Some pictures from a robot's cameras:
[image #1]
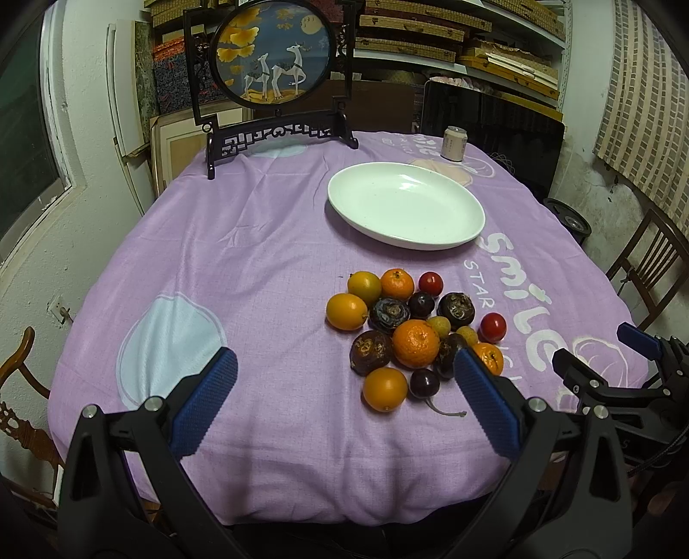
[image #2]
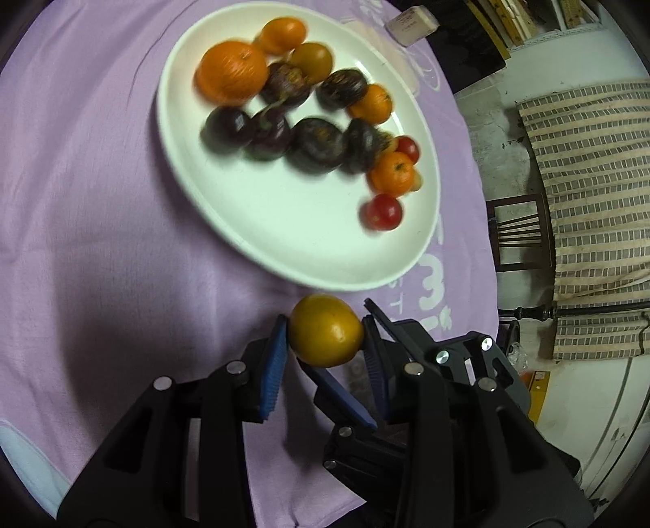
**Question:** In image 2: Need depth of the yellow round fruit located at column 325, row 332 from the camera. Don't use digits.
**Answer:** Eleven centimetres.

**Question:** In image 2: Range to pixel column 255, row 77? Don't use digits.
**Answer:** Eleven centimetres.

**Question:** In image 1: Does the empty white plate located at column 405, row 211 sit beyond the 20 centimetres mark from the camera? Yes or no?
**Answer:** Yes.

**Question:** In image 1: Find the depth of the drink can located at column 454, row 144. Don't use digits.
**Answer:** Sixty centimetres.

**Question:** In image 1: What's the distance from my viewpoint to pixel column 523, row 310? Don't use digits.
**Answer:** Twenty-eight centimetres.

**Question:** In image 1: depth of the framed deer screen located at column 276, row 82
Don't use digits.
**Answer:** Forty-nine centimetres.

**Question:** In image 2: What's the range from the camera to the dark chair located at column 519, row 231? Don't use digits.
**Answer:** Ninety-three centimetres.

